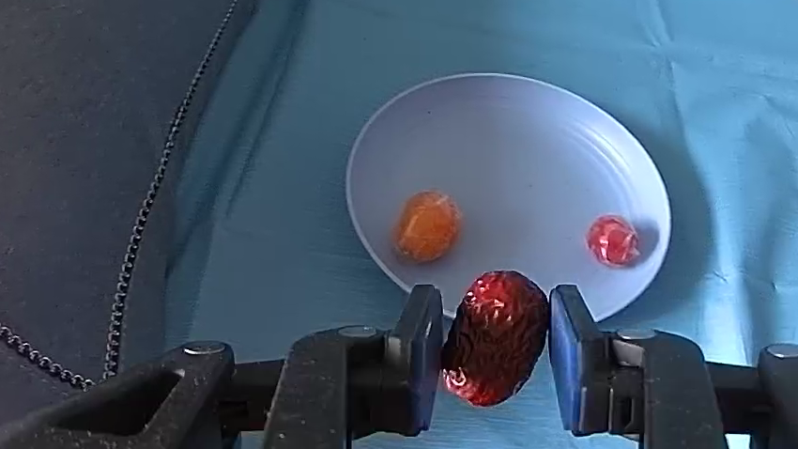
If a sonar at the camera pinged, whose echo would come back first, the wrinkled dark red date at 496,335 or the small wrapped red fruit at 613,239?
the wrinkled dark red date
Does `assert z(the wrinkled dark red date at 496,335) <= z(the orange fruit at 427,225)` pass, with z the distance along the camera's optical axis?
yes
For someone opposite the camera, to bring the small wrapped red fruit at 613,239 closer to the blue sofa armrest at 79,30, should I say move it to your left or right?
right
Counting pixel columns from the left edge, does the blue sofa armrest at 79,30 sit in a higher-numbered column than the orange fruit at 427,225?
no
